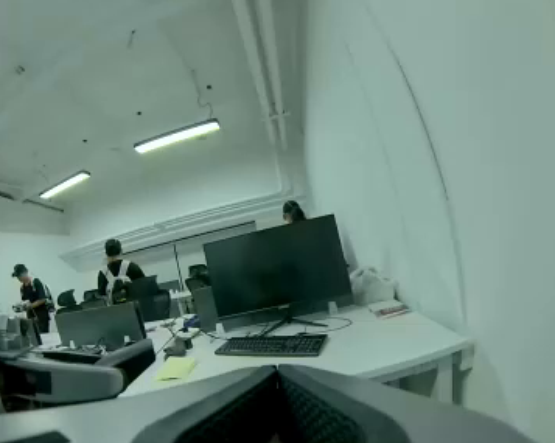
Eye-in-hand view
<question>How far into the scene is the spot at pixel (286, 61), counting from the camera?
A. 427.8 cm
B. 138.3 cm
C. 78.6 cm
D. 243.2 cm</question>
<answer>D. 243.2 cm</answer>
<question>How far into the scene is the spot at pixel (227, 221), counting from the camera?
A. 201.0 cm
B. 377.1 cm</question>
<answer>B. 377.1 cm</answer>
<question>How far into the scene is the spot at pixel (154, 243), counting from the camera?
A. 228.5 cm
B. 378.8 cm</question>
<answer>B. 378.8 cm</answer>
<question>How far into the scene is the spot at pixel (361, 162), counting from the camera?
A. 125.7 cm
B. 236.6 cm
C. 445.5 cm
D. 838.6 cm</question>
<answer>A. 125.7 cm</answer>
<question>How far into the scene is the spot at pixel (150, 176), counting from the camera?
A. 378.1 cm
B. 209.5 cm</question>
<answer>A. 378.1 cm</answer>
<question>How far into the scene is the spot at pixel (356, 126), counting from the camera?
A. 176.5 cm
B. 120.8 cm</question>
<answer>B. 120.8 cm</answer>
